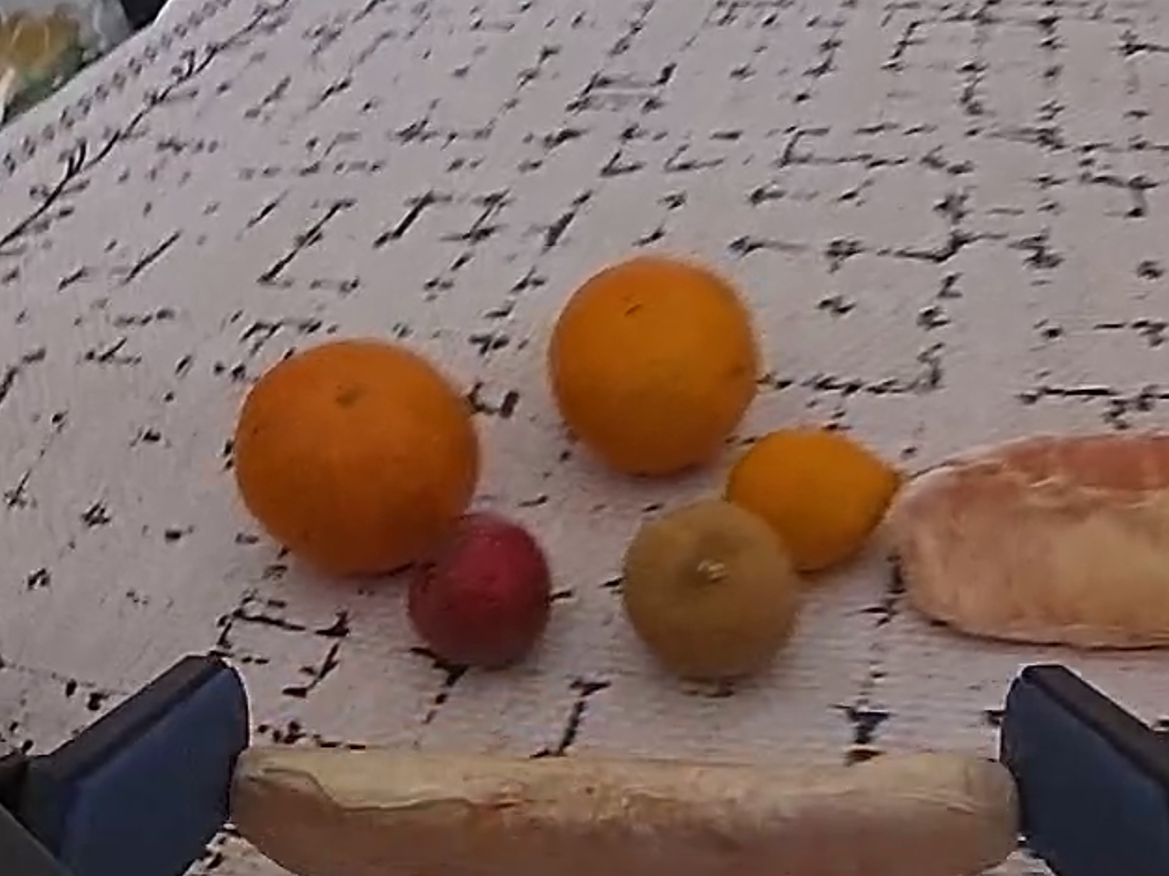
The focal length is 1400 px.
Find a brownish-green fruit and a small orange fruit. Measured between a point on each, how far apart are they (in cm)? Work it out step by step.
Brownish-green fruit: at (713, 589), depth ≈ 20.0 cm
Small orange fruit: at (810, 496), depth ≈ 22.1 cm
Difference in the image plane ≈ 2.0 cm
Depth difference = 22.1 - 20.0 = 2.1 cm
Distance = sqrt(difference in the image plane^2 + depth difference^2) = sqrt(2.0^2 + 2.1^2) = 2.9 cm
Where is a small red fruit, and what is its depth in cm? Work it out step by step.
Pixel: (480, 593)
Edges: (432, 655), (537, 540)
Apparent size = sqrt((537 - 432)^2 + (655 - 540)^2) = 156 px
Physical size ≈ 2.5 cm
Depth = focal length * physical size / apparent size = 1400 * 2.5 / 156 = 22.4 cm
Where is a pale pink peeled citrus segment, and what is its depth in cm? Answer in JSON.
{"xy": [629, 850], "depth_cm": 12.0}
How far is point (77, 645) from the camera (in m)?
0.23
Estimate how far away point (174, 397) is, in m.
0.29
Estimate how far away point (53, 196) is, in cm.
39.8
